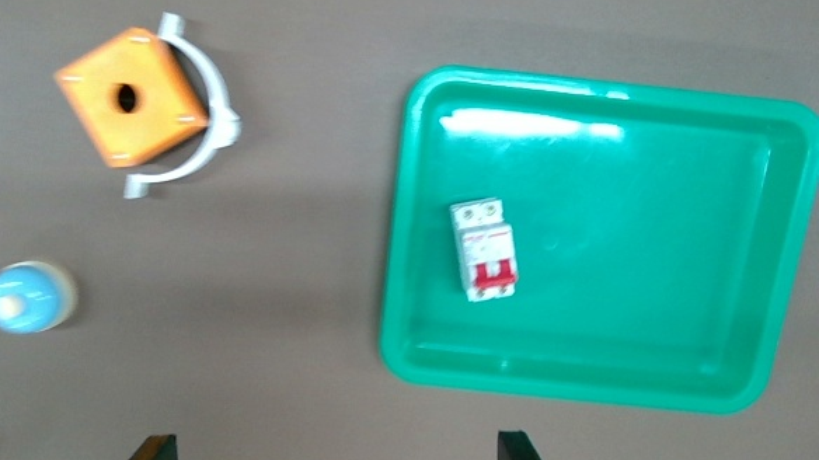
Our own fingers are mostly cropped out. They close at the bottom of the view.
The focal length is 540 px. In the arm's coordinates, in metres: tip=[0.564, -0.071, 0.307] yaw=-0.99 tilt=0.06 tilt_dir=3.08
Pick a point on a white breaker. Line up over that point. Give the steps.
White breaker: pixel (487, 255)
Spot straight below the gripper: (370, 254)
Gap right in the image: about 0.090 m
Gap up in the image: about 0.010 m
Image right, in the arm's axes = (cos(yaw), sin(yaw)) = (cos(-0.99), sin(-0.99)) = (0.549, -0.836)
Image up, in the arm's axes = (-sin(yaw), cos(yaw)) = (0.836, 0.549)
Move = gap right * image right + gap up * image up = 0.090 * (0.549, -0.836) + 0.010 * (0.836, 0.549) = (0.058, -0.070) m
New position = tip + move = (0.564, -0.071) + (0.058, -0.070) = (0.622, -0.141) m
Length of the move = sqrt(0.058^2 + (-0.070)^2) = 0.091 m
Lined up already (within 0.02 m)? 0.091 >= 0.02, so no
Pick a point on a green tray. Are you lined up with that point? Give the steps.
Green tray: pixel (658, 204)
Spot straight below the gripper: (370, 254)
Gap right in the image: about 0.245 m
Gap up in the image: about 0.042 m
Image right, in the arm's axes = (cos(yaw), sin(yaw)) = (cos(-0.99), sin(-0.99)) = (0.549, -0.836)
Image up, in the arm's axes = (-sin(yaw), cos(yaw)) = (0.836, 0.549)
Move = gap right * image right + gap up * image up = 0.245 * (0.549, -0.836) + 0.042 * (0.836, 0.549) = (0.170, -0.182) m
New position = tip + move = (0.564, -0.071) + (0.170, -0.182) = (0.734, -0.253) m
Length of the move = sqrt(0.170^2 + (-0.182)^2) = 0.249 m
Lined up (within 0.02 m)? 0.249 >= 0.02, so no
